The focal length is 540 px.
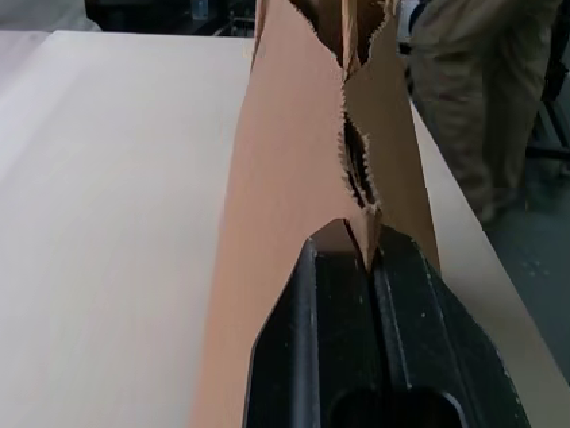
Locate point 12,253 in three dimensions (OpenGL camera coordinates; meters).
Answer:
(-0.146, -0.021, -0.289)

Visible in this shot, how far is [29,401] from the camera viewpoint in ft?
0.711

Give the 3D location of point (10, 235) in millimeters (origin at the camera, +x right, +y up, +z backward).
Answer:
(-153, -12, -301)

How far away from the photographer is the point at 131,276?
0.909ft

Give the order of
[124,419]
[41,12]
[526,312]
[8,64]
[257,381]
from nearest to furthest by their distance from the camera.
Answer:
[257,381], [124,419], [526,312], [8,64], [41,12]

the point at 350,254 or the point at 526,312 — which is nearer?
the point at 350,254

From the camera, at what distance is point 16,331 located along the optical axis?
0.806 ft

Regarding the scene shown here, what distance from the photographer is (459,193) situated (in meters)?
0.351

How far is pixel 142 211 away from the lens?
12.74 inches

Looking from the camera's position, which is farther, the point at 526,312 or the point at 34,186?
the point at 34,186

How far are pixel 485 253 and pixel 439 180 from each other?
0.076 meters

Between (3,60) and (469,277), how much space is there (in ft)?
1.539

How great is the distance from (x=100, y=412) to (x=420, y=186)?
0.518 ft

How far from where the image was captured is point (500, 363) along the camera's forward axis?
0.217 feet

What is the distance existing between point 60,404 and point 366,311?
19.1cm

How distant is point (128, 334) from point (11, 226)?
0.378 feet

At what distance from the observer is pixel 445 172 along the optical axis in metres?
0.372

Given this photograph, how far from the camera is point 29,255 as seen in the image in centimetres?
28.7

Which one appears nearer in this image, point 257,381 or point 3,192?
point 257,381

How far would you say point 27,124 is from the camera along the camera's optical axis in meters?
0.409

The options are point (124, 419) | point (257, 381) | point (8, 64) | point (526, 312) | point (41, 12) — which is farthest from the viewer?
point (41, 12)

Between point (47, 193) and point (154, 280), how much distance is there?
11.1cm

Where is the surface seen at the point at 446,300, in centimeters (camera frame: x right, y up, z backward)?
(2.1, -1.1, -6.9)
